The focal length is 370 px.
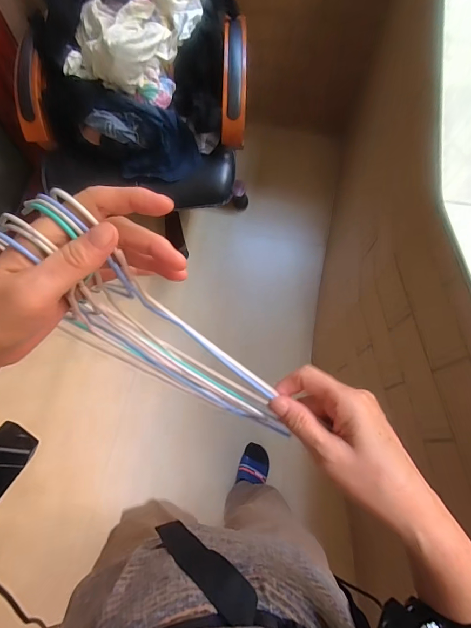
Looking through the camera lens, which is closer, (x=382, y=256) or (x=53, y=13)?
(x=382, y=256)

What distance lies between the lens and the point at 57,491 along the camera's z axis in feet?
3.896

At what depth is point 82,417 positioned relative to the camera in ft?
4.246

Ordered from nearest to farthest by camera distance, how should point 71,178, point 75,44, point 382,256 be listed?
1. point 382,256
2. point 75,44
3. point 71,178

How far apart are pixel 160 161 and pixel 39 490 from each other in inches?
42.05

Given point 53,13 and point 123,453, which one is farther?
point 123,453

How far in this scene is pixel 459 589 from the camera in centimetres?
26.0

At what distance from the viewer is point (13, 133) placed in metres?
1.240

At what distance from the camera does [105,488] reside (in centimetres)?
121.2

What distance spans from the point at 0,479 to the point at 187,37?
3.475ft

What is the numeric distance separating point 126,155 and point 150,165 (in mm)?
69

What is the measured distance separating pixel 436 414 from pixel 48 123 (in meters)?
1.157

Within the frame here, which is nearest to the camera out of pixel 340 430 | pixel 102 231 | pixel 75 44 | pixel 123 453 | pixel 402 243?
pixel 102 231

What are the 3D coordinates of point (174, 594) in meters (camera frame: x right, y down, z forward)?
(-0.053, 0.243, 0.326)

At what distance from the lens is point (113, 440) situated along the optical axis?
1272 mm

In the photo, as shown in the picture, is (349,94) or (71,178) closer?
(71,178)

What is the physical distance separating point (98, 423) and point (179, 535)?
0.967 metres

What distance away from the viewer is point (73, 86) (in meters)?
0.965

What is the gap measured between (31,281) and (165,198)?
89 mm

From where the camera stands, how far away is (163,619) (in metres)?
0.309

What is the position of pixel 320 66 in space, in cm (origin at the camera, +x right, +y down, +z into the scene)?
(29.3, -85.8, 128.3)

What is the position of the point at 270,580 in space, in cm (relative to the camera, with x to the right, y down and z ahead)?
(3.2, 24.3, 34.3)

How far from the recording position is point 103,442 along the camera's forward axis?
4.120 ft
